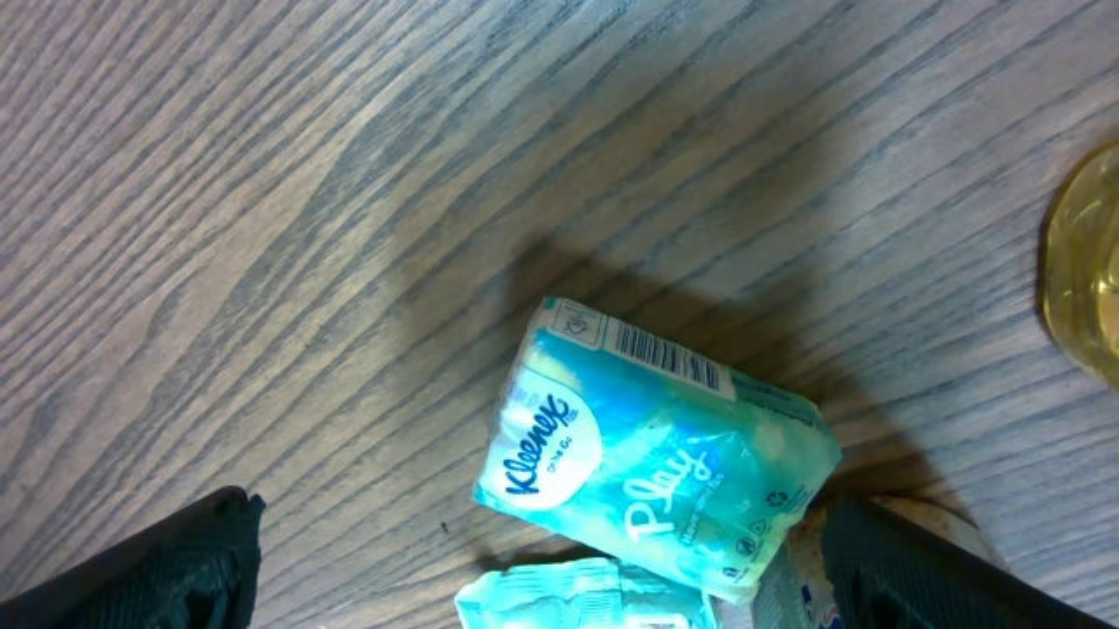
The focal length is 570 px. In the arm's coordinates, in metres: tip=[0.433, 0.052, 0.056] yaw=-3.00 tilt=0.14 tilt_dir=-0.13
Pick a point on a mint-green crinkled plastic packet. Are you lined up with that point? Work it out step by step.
Mint-green crinkled plastic packet: at (658, 456)
Spot straight below the gripper: (575, 410)
Offset right in the image ~ 0.019 m
Offset up in the image ~ -0.010 m
Image right, in the arm's axes = (cos(yaw), sin(yaw)) = (cos(-3.00), sin(-3.00)) = (-0.990, -0.141)
Image up, in the arm's axes = (-sin(yaw), cos(yaw)) = (0.141, -0.990)
Move = offset right * image right + offset up * image up = 0.019 * (-0.990, -0.141) + (-0.010) * (0.141, -0.990) = (-0.020, 0.007) m
Goal = tip + move = (0.433, 0.052) + (-0.020, 0.007) = (0.413, 0.059) m
Length of the move = sqrt((-0.020)**2 + 0.007**2) = 0.021 m
Lined up (within 0.02 m)? 0.021 >= 0.02, so no
